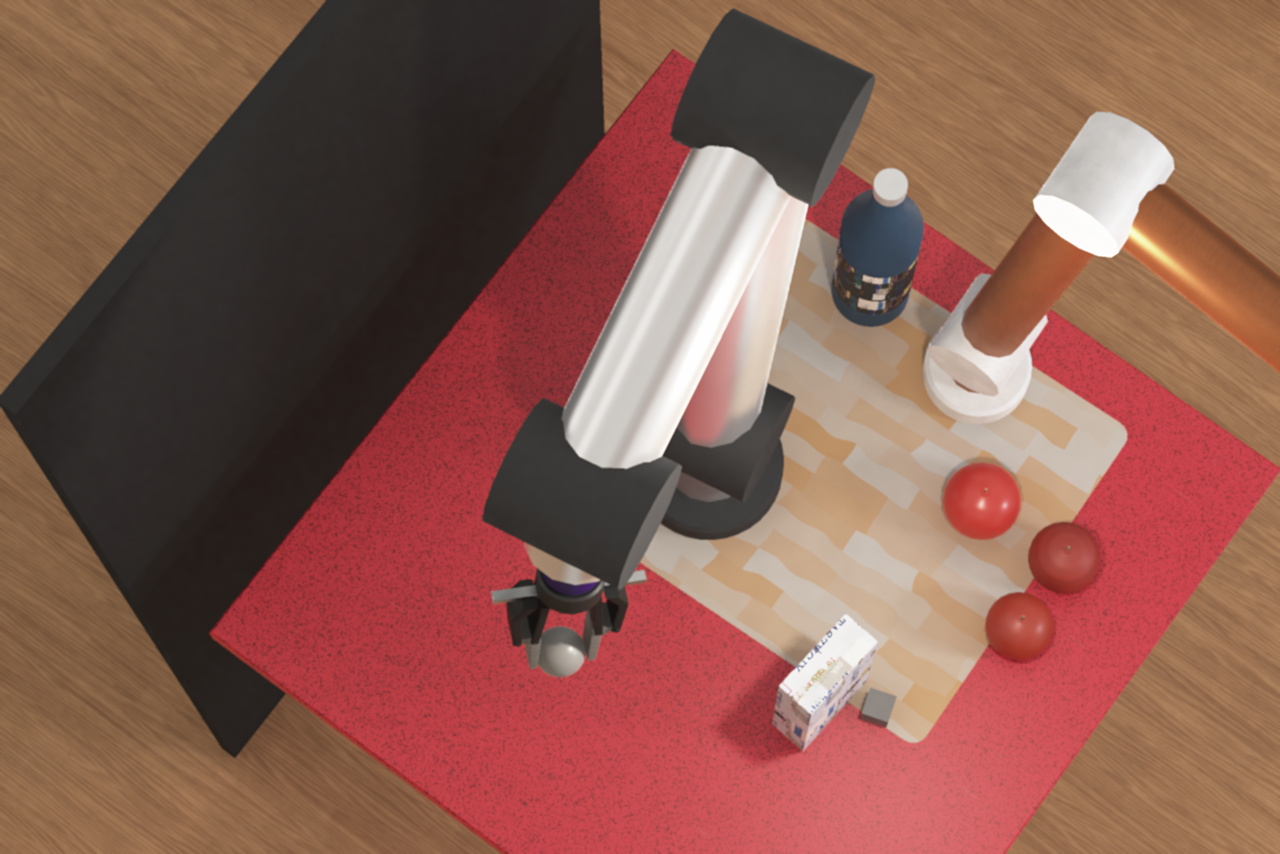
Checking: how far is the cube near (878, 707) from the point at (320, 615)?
0.53 m
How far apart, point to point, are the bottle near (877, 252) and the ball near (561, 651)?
0.53 m
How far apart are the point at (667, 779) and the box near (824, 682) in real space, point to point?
0.23 m
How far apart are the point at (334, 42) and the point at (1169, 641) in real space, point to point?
1.74 m
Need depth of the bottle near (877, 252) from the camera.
3.18 m
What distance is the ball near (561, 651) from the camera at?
2.89 m
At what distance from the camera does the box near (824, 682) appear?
3.09 m
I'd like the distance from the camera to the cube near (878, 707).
3.24 m
